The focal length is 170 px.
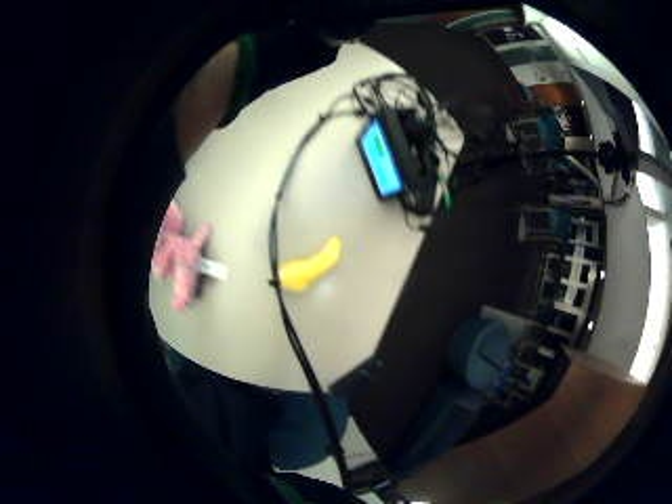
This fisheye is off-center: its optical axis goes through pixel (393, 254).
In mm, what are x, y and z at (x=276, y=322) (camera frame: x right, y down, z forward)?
(-201, 117, 234)

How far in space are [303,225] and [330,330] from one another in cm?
19.5

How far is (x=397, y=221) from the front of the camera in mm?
332

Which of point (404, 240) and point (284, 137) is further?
point (404, 240)

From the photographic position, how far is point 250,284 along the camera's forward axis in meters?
0.209

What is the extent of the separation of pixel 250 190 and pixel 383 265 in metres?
0.270

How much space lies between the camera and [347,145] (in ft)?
0.840

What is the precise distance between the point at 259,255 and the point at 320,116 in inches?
9.99

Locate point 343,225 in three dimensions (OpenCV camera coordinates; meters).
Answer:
(-0.084, -0.047, 0.276)

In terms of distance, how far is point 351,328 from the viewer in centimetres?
31.1

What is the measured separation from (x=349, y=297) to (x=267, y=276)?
5.87 inches

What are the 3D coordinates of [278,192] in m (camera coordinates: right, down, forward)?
(-0.177, -0.095, 0.213)

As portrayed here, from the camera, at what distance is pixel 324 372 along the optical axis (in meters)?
0.280

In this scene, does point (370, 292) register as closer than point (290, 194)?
No

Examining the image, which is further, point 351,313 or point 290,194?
point 351,313

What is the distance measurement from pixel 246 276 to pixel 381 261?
9.49 inches

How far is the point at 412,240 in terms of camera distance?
357 mm

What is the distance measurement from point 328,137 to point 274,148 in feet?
0.310

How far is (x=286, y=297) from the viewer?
0.799 ft

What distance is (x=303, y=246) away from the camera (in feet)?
0.801

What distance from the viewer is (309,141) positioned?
22.2 cm
